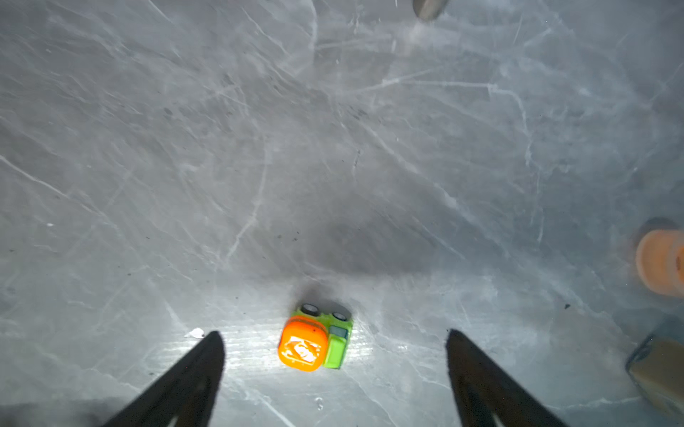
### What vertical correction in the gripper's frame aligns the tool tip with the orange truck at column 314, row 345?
4.9 centimetres down

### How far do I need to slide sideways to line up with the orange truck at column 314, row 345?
1.3 centimetres to the left

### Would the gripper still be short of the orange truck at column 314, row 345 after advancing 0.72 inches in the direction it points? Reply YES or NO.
YES

